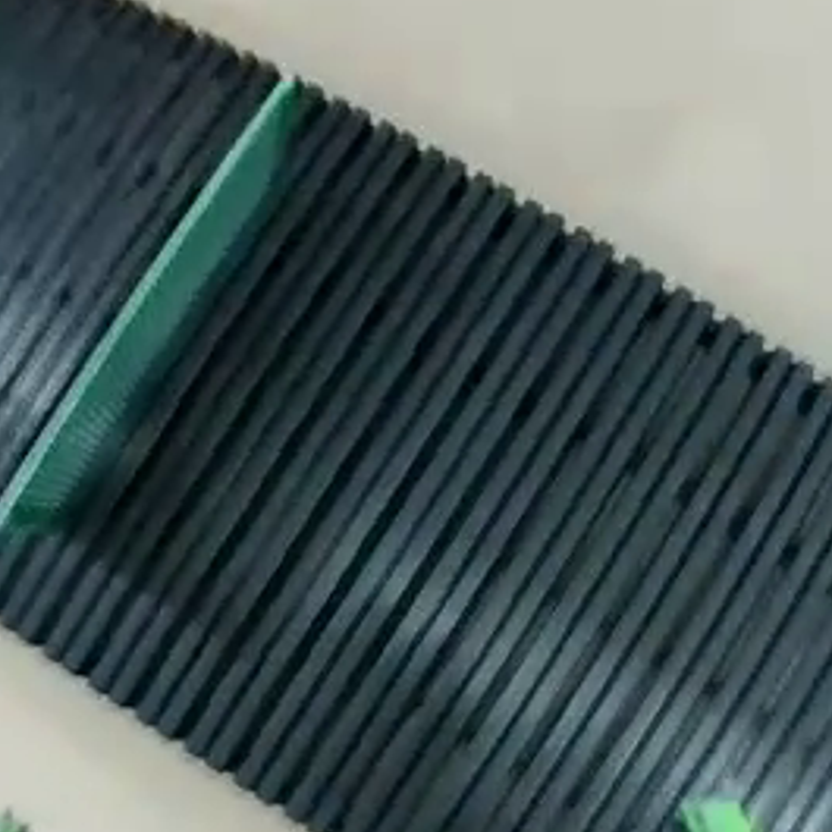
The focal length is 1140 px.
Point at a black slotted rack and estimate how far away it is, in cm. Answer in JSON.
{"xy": [428, 566], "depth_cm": 29.1}
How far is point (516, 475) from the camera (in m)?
0.29
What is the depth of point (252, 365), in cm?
30.1
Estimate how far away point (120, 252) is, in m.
0.31
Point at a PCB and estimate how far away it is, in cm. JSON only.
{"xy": [145, 324], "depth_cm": 28.5}
